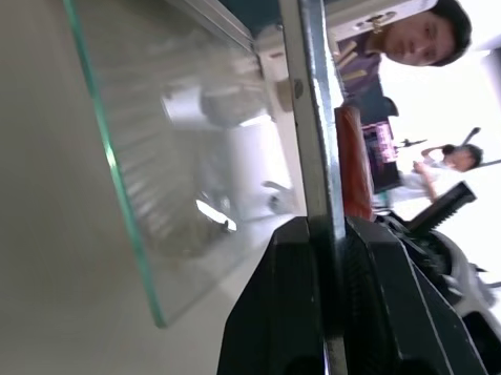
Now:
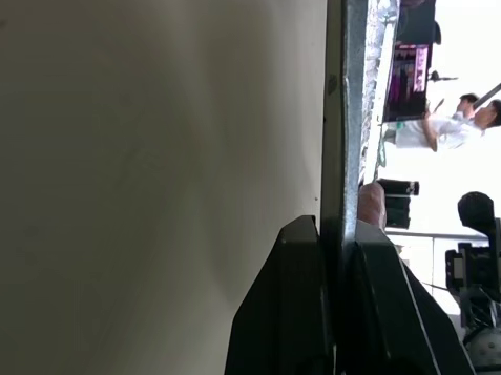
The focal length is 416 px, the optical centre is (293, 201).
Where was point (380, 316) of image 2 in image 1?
on the gripper
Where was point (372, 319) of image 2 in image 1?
on the gripper
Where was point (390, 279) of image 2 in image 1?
on the gripper
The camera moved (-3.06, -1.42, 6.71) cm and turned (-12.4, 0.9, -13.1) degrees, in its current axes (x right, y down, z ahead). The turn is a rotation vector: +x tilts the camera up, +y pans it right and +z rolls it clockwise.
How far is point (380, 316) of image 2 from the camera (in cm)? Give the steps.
Same point in image 1: it moves with the camera, so can't triangulate
Estimated depth ≈ 6.2 cm
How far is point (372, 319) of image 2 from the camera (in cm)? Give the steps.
Same point in image 1: it moves with the camera, so can't triangulate
Estimated depth ≈ 6.3 cm
